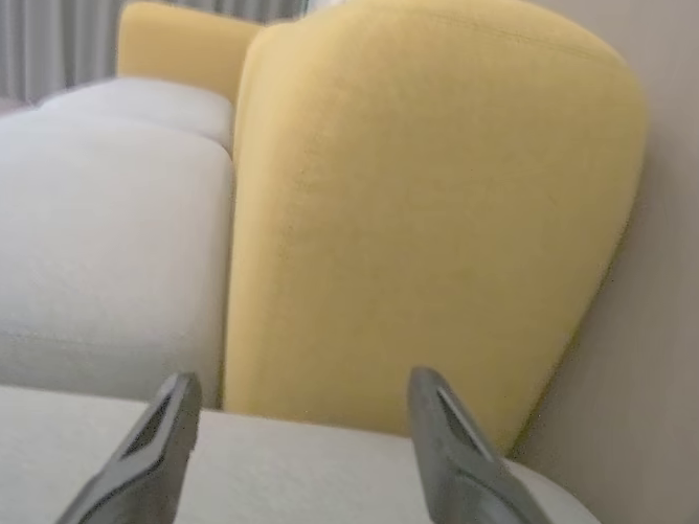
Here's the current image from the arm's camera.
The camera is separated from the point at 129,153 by 99.9 centimeters.
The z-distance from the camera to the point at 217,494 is 27.7 centimeters.
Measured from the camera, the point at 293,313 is 43.5 centimeters away.
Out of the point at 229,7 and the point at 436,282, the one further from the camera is the point at 229,7.
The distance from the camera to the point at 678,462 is 38.8 centimeters.
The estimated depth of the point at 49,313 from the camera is 46.6 centimeters.
